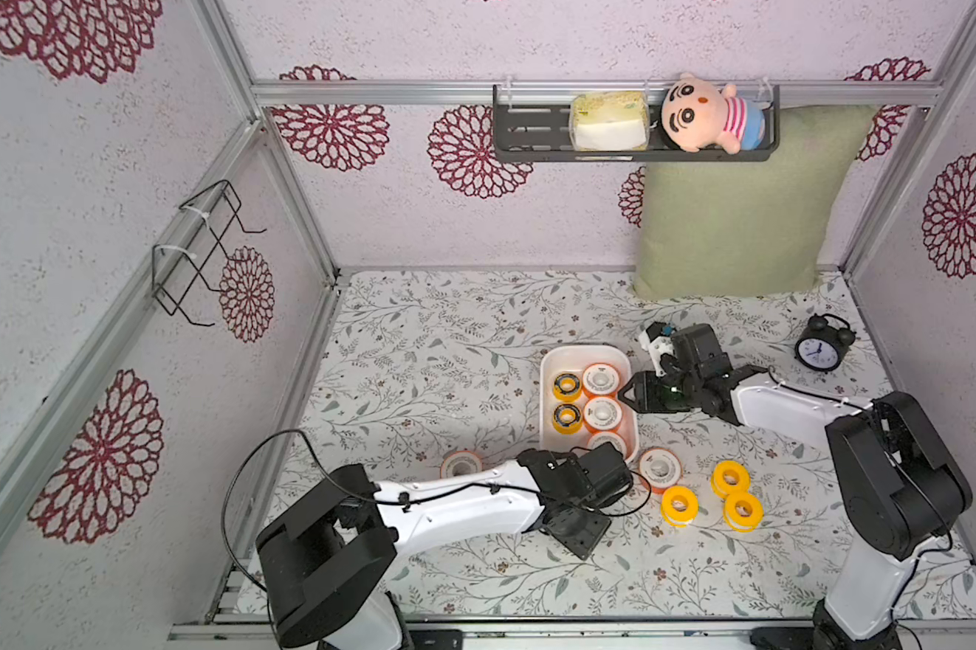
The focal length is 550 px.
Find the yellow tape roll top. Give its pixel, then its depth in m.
(729, 476), 0.917 m
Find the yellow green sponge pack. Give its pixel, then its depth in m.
(601, 121), 0.923 m
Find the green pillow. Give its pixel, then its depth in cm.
(709, 228), 103.2 cm
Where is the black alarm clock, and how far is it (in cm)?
(825, 339), 101.8 cm
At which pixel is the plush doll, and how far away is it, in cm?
(698, 114), 85.9 cm
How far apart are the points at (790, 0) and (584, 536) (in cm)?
87.2
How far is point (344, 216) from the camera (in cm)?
116.2
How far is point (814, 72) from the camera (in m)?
0.96
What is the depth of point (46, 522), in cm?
59.6
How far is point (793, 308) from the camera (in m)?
1.17
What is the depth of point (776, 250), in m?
1.06
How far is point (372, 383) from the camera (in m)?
1.05
